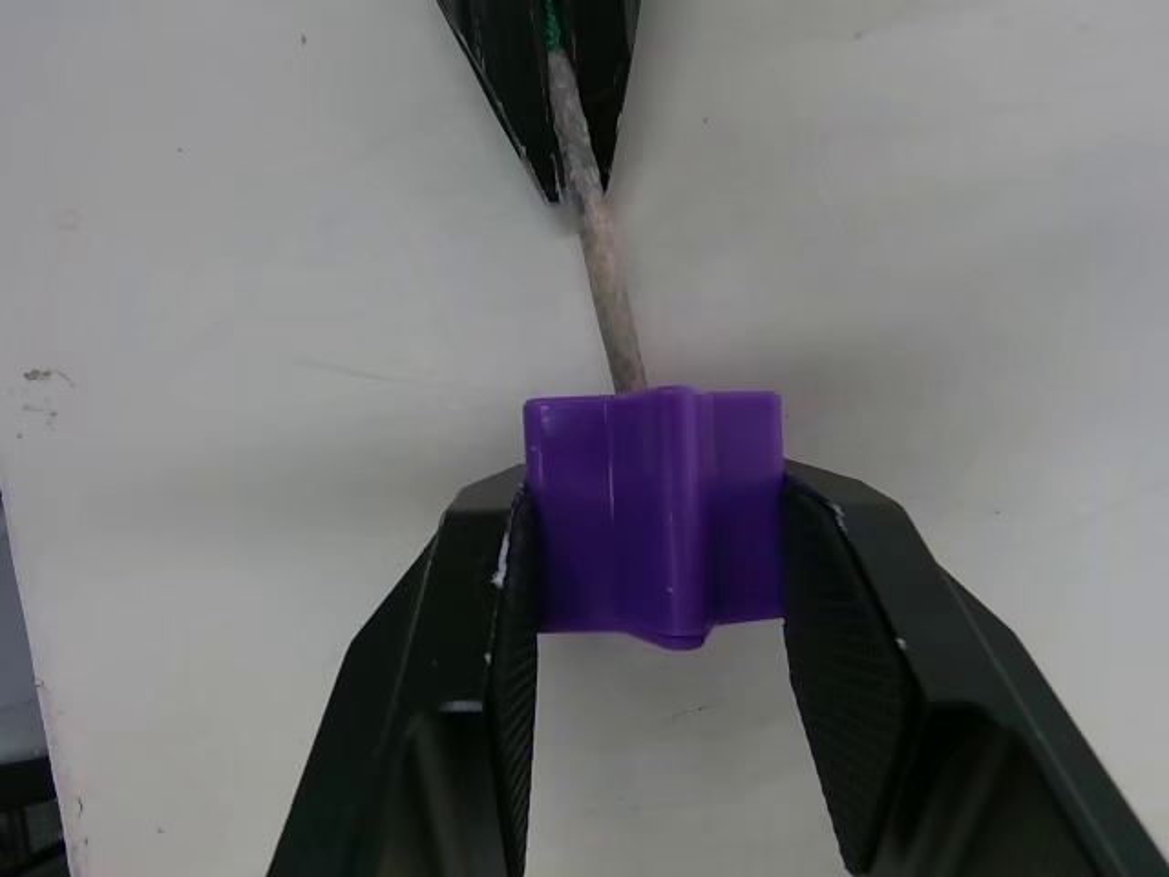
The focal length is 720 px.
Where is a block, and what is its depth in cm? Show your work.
Position in the image: (652, 510)
Edges: (652, 390), (662, 646)
Size in the image = sqrt((662 - 652)^2 + (646 - 390)^2) = 256 px
True size ≈ 2.9 cm
Depth = focal length * true size / size in the image = 720 * 2.9 / 256 = 8.2 cm
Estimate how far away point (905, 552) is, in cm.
6.8
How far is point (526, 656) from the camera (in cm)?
7.4
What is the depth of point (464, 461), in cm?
10.4
